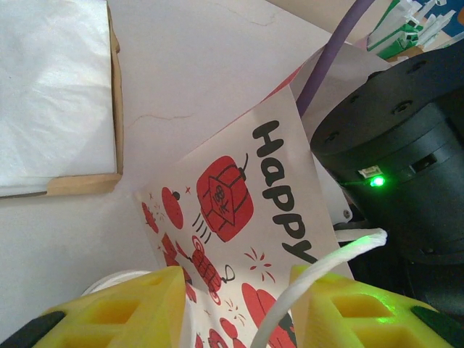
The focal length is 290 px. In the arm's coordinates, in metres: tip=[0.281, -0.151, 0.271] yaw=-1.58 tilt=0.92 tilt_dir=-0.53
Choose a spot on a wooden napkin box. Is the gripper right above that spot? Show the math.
Wooden napkin box: pixel (114, 94)
Where the gripper would land: (104, 272)
Gap right in the picture: about -0.018 m, ignoring height (the point only appears right of the landing spot because of the viewpoint)
Gap up in the picture: about 0.189 m
Picture right, in the arm's axes = (cos(yaw), sin(yaw)) = (cos(-1.58), sin(-1.58)) = (-0.009, -1.000)
Picture up, in the arm's axes = (-sin(yaw), cos(yaw)) = (1.000, -0.009)
Move = gap right * picture right + gap up * picture up = -0.018 * (-0.009, -1.000) + 0.189 * (1.000, -0.009) = (0.189, 0.016) m
Target = tip + move = (0.281, -0.151) + (0.189, 0.016) = (0.470, -0.135) m
Length of the move = sqrt(0.189^2 + 0.016^2) = 0.190 m
Lined up (within 0.02 m)? 0.190 >= 0.02, so no
